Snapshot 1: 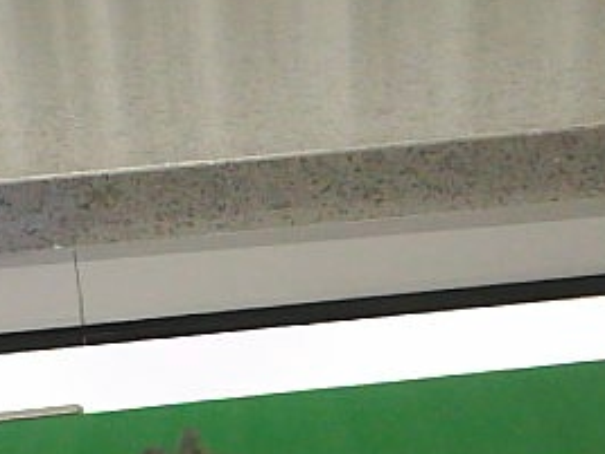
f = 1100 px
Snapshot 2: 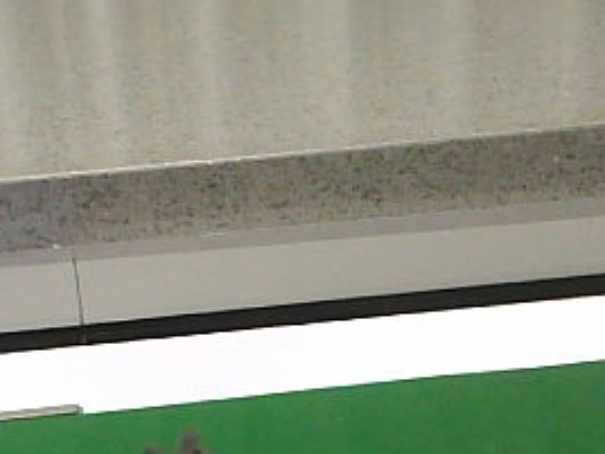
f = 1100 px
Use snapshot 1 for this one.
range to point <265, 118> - 24.0 inches.
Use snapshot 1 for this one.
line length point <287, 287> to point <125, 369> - 4.0 inches.
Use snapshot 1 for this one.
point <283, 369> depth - 21.2 inches.
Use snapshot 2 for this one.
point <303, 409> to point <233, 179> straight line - 7.9 inches.
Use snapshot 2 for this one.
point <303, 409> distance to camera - 14.8 inches.
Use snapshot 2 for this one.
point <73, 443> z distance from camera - 14.1 inches.
